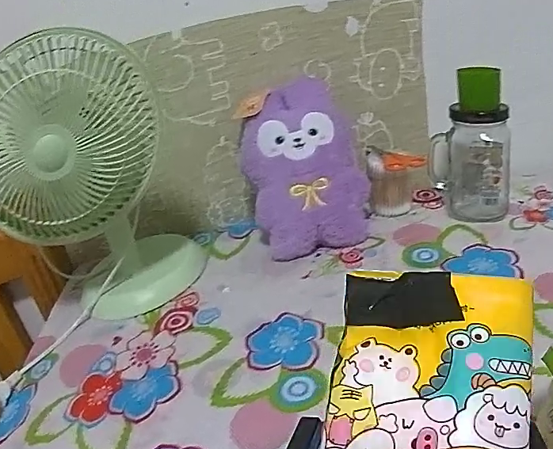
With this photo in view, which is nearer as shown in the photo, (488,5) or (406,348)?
(406,348)

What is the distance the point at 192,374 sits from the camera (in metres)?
0.42

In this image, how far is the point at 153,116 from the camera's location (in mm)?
458

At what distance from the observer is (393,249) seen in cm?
54.1

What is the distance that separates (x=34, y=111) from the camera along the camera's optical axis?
16.06 inches

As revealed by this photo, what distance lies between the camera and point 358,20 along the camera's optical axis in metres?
0.60

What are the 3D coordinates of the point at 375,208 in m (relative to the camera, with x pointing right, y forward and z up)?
(0.128, 0.628, 0.021)

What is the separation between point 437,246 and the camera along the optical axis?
529 mm

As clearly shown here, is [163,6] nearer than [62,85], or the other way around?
[62,85]

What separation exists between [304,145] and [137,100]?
0.683 feet

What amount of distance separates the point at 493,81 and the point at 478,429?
50.1 cm

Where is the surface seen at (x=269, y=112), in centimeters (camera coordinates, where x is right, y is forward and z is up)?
(-1.3, 59.5, 13.8)

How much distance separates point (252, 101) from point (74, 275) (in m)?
0.36

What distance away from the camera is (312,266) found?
54.5 centimetres

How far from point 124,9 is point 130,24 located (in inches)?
0.91

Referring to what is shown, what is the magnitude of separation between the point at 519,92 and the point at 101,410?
66.9 cm

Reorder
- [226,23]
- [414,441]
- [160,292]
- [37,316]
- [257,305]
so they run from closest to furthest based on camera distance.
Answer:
[414,441]
[257,305]
[160,292]
[226,23]
[37,316]

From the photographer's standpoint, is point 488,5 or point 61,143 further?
point 488,5

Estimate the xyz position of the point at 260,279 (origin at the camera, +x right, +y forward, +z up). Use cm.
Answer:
(-1.9, 54.5, -6.1)

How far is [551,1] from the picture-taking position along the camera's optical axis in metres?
0.58

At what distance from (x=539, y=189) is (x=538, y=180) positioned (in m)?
0.04

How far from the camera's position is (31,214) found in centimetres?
44.5

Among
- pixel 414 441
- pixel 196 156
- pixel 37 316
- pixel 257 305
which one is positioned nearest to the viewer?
pixel 414 441
